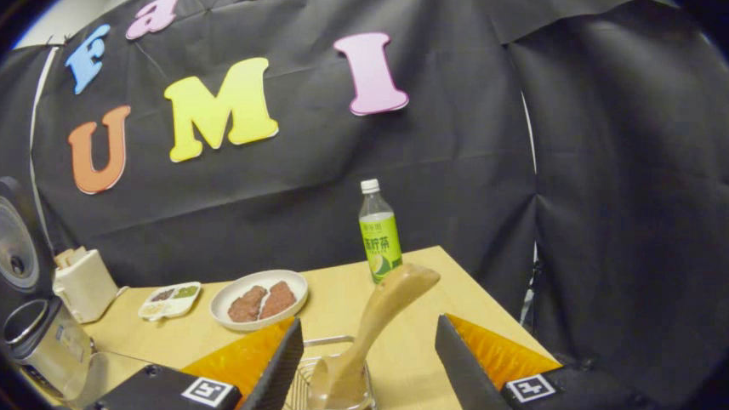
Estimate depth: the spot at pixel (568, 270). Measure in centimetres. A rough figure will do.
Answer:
66 cm
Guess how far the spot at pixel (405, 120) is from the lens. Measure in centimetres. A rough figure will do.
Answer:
72 cm
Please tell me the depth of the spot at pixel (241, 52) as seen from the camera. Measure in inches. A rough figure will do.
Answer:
25 in
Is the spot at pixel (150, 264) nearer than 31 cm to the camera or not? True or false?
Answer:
false
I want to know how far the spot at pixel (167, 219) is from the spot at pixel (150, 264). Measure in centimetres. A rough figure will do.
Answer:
19 cm
